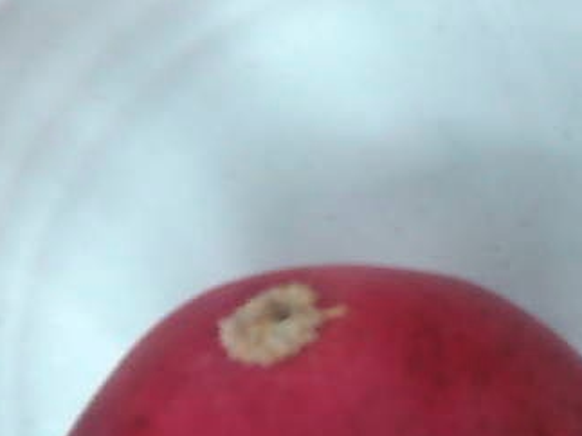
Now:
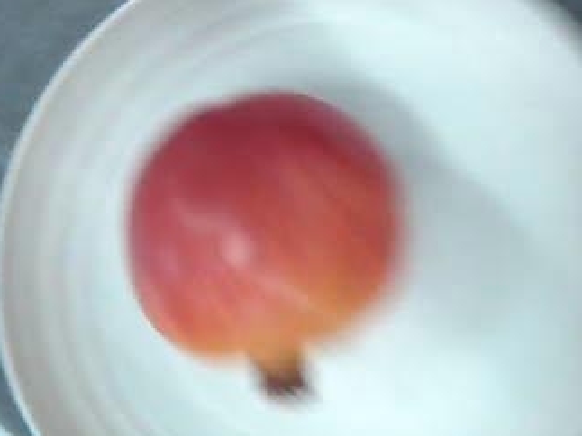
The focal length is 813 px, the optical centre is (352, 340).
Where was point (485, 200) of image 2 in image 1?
out of view
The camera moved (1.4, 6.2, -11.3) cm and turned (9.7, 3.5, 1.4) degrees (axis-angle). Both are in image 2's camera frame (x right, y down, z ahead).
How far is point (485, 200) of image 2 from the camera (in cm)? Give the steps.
In image 1: out of view, so can't triangulate
Depth by eye ≈ 25.0 cm
